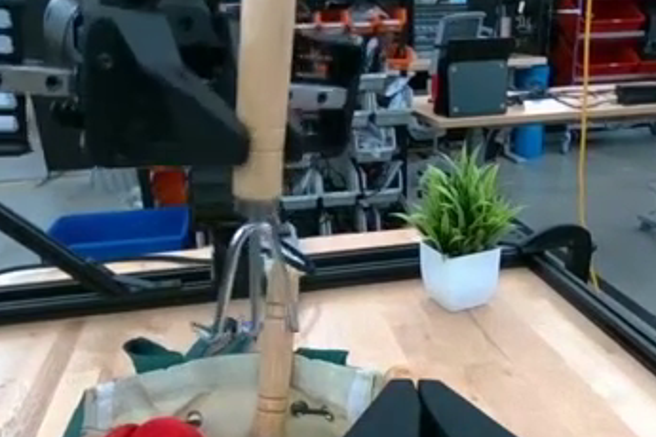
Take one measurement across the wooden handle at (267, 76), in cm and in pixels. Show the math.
Physical size ≈ 1.7 cm
Endpoints: (239, 74), (290, 78)
Size in pixels = √((290 - 239)² + (78 - 74)²) = 51 px
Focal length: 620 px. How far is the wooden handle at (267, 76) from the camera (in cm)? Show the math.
Depth = focal length × physical size / size in pixels = 620 × 1.7 / 51 = 20.7 cm
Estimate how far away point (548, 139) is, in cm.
487.6
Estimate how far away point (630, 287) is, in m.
2.740
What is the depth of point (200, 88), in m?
0.219
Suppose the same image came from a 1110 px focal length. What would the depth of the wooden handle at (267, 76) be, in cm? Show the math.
Depth = focal length × physical size / size in pixels = 1110 × 1.7 / 51 = 37.0 cm
